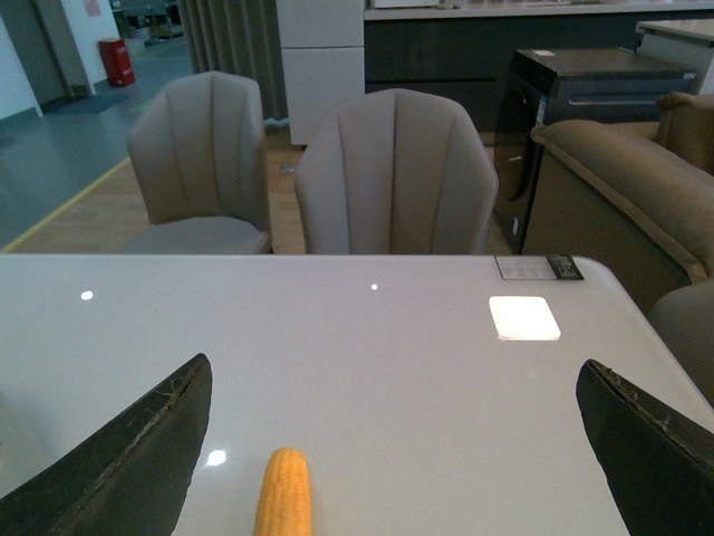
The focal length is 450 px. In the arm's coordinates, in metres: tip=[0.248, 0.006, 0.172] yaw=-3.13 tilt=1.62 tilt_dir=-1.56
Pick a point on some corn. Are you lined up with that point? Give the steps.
Corn: at (285, 496)
Where the gripper would land if lowered straight down: below the picture
Offset right in the picture ~ -0.077 m
Offset up in the picture ~ 0.163 m
Picture right, in the arm's axes = (cos(yaw), sin(yaw)) = (cos(-3.13), sin(-3.13)) = (-1.000, -0.012)
Picture up, in the arm's axes = (-sin(yaw), cos(yaw)) = (0.012, -1.000)
Move = offset right * picture right + offset up * picture up = -0.077 * (-1.000, -0.012) + 0.163 * (0.012, -1.000) = (0.079, -0.162) m
New position = tip + move = (0.248, 0.006) + (0.079, -0.162) = (0.327, -0.156) m
Distance to move = sqrt(0.079**2 + (-0.162)**2) = 0.180 m
Lined up (within 0.02 m)? 0.180 >= 0.02, so no
